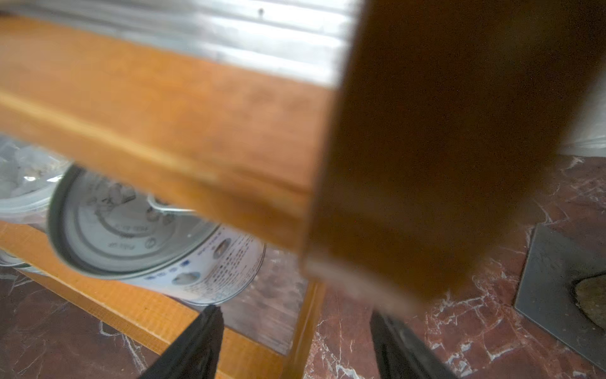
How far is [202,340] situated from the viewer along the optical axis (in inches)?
2.95

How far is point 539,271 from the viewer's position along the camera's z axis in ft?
0.96

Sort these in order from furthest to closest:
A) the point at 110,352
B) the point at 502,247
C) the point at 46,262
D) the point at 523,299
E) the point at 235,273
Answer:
the point at 502,247
the point at 523,299
the point at 110,352
the point at 46,262
the point at 235,273

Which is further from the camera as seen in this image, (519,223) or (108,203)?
(519,223)

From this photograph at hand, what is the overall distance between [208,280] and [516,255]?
418 millimetres

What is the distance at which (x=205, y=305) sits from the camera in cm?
13.4

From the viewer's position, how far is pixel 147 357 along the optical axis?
25.0 centimetres

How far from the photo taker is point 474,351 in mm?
253

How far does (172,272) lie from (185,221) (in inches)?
0.74

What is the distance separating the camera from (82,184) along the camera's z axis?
9.0cm

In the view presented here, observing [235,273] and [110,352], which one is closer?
[235,273]

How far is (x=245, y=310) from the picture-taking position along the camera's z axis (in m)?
0.28

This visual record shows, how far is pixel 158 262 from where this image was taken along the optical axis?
3.00 inches

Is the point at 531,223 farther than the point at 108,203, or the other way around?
the point at 531,223

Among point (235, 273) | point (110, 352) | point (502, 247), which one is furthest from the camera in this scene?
point (502, 247)

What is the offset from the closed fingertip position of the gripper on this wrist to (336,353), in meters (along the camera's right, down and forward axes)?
(0.047, 0.129, 0.157)

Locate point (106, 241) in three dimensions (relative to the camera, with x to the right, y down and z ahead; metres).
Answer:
(-0.074, 0.018, 0.083)

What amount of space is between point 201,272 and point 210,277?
0.01 meters

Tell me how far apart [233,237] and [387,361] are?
0.08 metres

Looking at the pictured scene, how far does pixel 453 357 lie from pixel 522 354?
0.269 ft

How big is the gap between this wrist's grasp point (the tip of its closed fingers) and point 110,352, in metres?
0.30

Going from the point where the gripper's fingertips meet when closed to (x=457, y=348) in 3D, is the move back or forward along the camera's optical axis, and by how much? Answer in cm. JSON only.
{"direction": "forward", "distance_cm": 15.9}

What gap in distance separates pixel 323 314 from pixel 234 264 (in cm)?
20.2

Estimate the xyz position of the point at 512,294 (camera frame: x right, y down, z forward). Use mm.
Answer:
(288, 128, 283)

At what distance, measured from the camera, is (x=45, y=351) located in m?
0.25

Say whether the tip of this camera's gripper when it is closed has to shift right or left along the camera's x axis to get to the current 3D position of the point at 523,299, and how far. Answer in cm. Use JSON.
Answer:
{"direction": "right", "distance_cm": 29.7}

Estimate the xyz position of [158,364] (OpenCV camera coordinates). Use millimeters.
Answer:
(-40, 47, 62)
